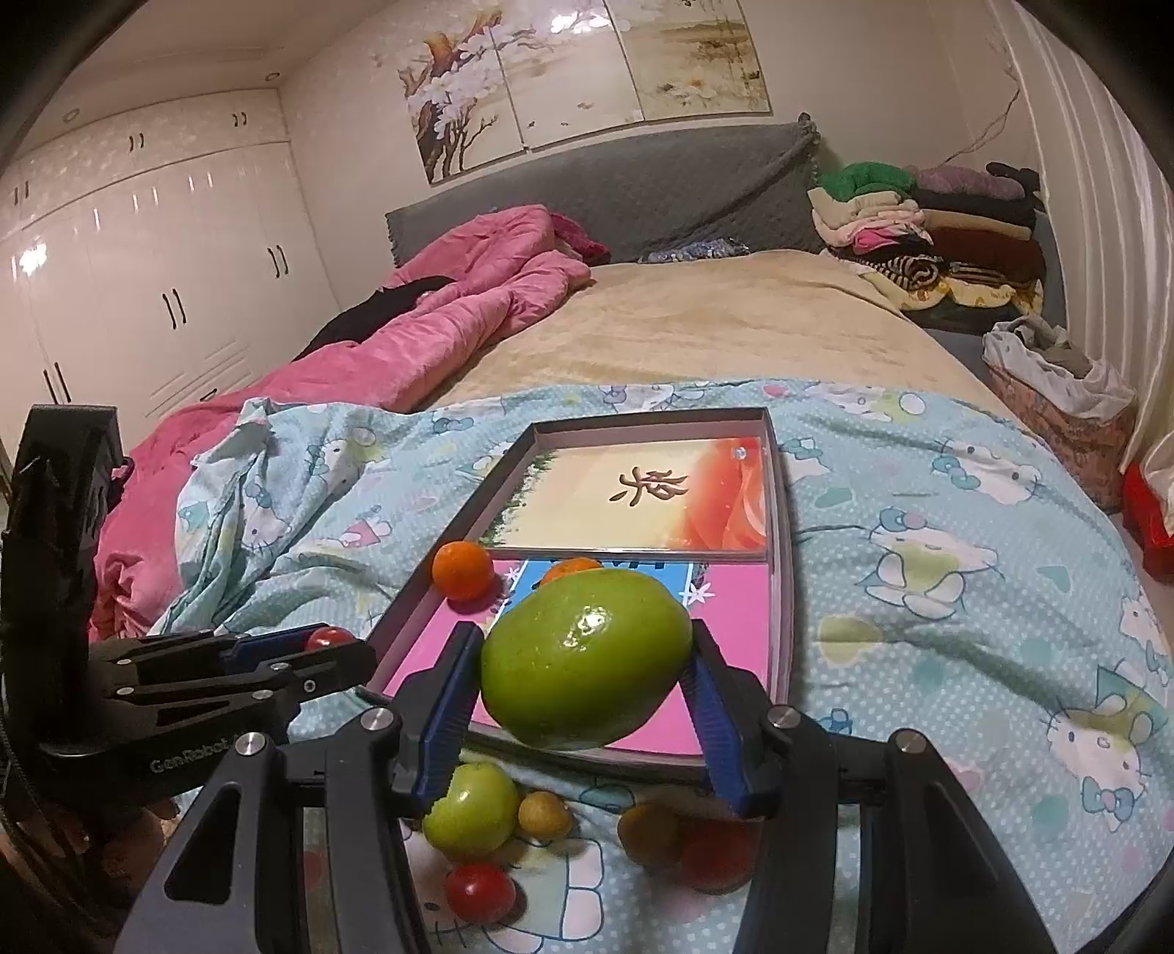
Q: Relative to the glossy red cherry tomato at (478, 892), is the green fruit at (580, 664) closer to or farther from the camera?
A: Closer.
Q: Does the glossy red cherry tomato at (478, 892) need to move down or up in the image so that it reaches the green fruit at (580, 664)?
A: Up.
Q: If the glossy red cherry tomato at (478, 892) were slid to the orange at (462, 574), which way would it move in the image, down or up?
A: Up.
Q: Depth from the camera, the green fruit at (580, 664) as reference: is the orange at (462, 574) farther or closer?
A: Farther.
